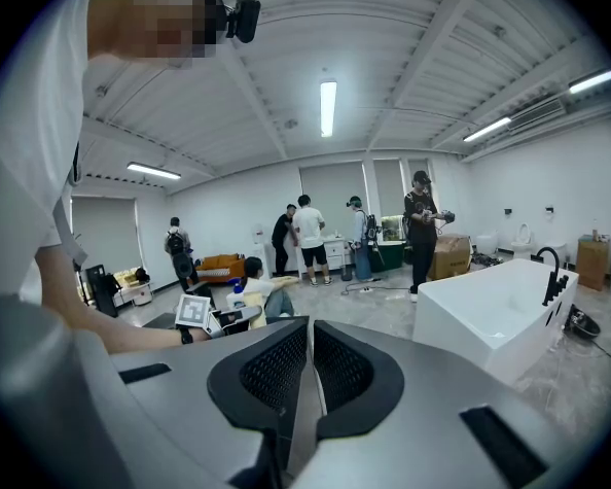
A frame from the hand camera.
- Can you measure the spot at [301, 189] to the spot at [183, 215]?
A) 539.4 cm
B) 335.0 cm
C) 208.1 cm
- B
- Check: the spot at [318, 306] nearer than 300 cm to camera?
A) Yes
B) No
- A
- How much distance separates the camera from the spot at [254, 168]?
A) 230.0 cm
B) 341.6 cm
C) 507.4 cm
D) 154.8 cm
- B
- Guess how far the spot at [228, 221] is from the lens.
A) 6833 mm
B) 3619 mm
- B
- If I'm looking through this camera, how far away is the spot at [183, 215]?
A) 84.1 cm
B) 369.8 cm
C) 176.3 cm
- B
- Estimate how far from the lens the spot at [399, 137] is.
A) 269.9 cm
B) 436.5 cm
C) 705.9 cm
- A
